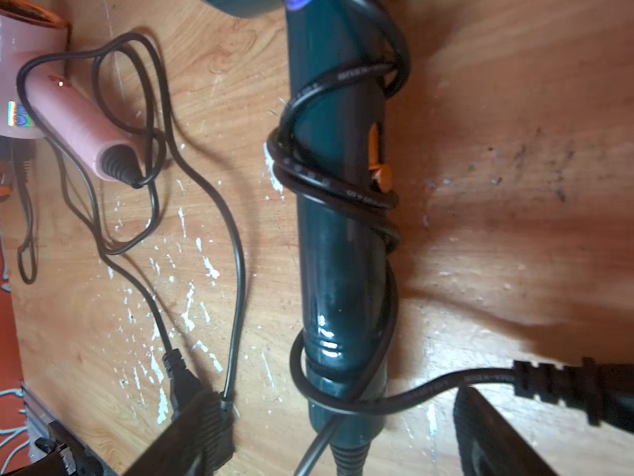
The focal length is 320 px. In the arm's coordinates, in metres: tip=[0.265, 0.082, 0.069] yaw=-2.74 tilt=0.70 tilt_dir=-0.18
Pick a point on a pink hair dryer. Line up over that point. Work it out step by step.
Pink hair dryer: at (15, 67)
Where the gripper would land: (392, 357)
Error right in the image: about -0.365 m
Error up in the image: about 0.157 m
Image right, in the arm's axes = (cos(yaw), sin(yaw)) = (cos(-2.74), sin(-2.74)) = (-0.920, -0.391)
Image up, in the arm's axes = (-sin(yaw), cos(yaw)) = (0.391, -0.920)
Move = error right * image right + error up * image up = -0.365 * (-0.920, -0.391) + 0.157 * (0.391, -0.920) = (0.397, -0.002) m
New position = tip + move = (0.265, 0.082) + (0.397, -0.002) = (0.662, 0.080) m
Length of the move = sqrt(0.397^2 + (-0.002)^2) = 0.397 m
Lined up before moving (within 0.02 m)? 0.397 >= 0.02, so no
